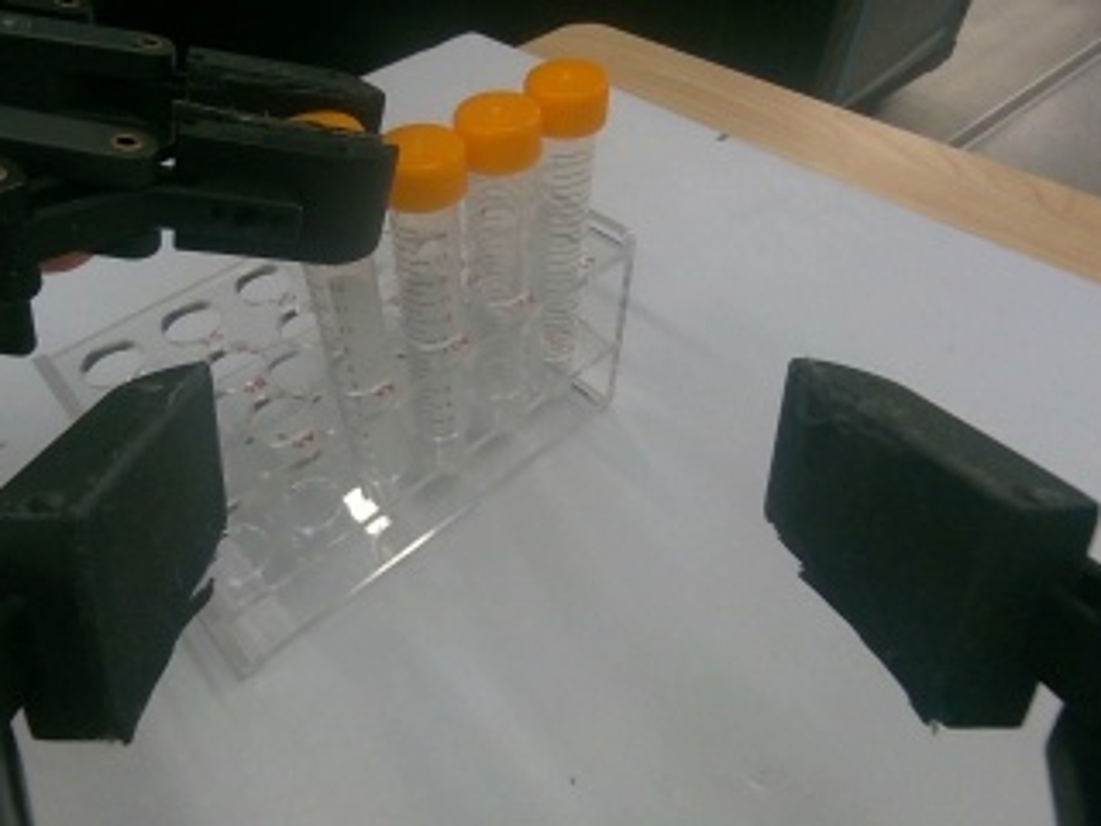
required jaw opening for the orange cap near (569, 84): 1.7 cm
